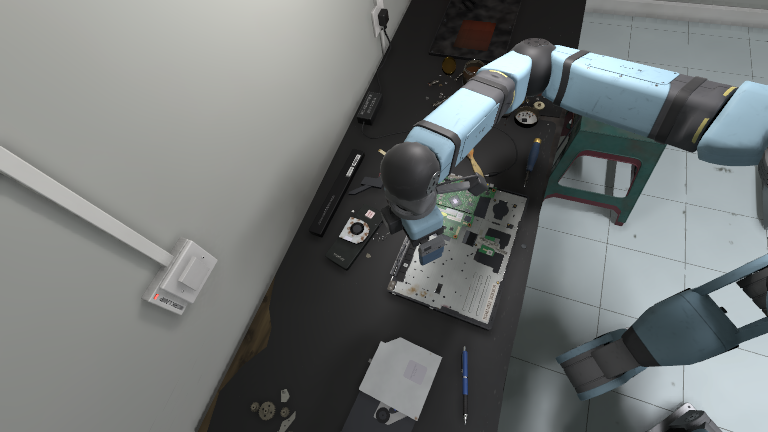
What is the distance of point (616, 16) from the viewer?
228.6cm

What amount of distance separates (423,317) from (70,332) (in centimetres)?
59.7

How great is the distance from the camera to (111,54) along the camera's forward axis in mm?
449

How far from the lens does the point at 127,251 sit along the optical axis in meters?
0.53

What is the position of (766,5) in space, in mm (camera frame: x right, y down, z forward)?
(2049, -1127, 2020)

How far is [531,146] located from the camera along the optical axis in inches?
39.38

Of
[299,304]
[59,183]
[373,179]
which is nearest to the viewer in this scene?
[59,183]

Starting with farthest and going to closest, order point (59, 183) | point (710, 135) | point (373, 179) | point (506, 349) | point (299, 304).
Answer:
point (373, 179) → point (299, 304) → point (506, 349) → point (710, 135) → point (59, 183)

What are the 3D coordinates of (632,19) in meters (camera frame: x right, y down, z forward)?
(1.488, -1.177, 2.258)

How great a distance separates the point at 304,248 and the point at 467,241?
396 mm

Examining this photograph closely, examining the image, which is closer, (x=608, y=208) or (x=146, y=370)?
(x=146, y=370)

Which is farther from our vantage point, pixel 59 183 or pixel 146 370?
pixel 146 370

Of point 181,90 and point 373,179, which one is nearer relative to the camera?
point 181,90

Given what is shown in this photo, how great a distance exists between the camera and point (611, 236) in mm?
1632

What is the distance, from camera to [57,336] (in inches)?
18.48

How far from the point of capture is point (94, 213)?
46.4 centimetres

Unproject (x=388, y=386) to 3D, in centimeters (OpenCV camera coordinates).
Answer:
(0.9, 34.1, 75.3)

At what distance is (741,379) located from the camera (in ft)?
4.36

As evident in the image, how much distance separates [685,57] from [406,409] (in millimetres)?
2433

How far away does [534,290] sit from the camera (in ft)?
5.12

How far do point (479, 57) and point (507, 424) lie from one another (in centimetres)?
126.0

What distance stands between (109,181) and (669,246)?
190.7cm

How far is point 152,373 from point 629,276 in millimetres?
1664
